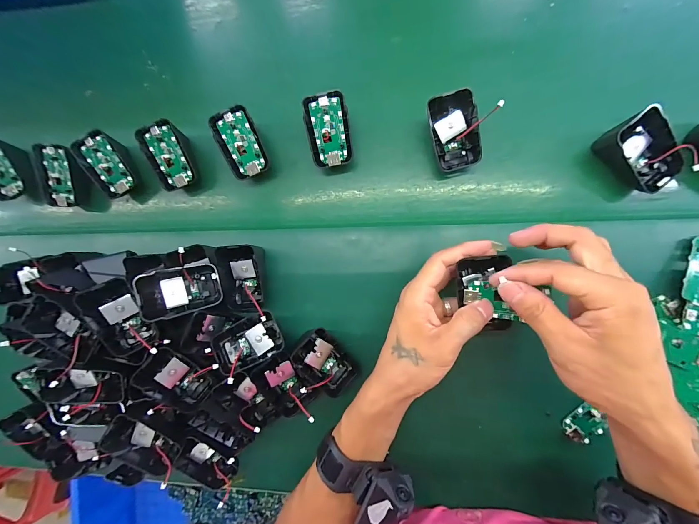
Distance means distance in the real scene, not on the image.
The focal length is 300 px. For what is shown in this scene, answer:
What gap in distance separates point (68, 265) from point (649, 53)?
2.087 ft

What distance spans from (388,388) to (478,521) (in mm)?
180

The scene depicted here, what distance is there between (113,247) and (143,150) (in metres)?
0.119

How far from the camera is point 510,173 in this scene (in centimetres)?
31.1

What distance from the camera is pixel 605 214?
0.296m

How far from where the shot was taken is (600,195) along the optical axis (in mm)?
296

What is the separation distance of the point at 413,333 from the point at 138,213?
1.153 feet

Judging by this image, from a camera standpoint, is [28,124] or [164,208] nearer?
[164,208]

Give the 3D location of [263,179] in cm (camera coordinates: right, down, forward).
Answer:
(-9.8, -9.4, 34.5)

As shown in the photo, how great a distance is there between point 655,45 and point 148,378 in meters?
0.590

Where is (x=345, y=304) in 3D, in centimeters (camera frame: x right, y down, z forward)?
(-0.4, 4.6, 32.8)

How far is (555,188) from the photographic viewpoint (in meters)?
0.301

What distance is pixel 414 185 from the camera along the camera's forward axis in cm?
32.1

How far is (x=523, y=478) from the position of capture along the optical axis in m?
0.304

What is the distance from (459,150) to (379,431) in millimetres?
277

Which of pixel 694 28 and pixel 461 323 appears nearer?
pixel 461 323

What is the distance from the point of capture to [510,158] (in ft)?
1.032

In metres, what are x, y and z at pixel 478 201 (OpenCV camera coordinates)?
(0.135, -0.063, 0.314)

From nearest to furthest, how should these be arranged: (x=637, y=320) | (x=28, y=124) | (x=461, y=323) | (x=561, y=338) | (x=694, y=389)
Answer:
(x=637, y=320)
(x=561, y=338)
(x=461, y=323)
(x=694, y=389)
(x=28, y=124)

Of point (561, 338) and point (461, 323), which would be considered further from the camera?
point (461, 323)

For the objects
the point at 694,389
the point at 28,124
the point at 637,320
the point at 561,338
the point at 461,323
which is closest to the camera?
the point at 637,320

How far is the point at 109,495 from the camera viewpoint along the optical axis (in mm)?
722

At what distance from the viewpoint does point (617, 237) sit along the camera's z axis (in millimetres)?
294
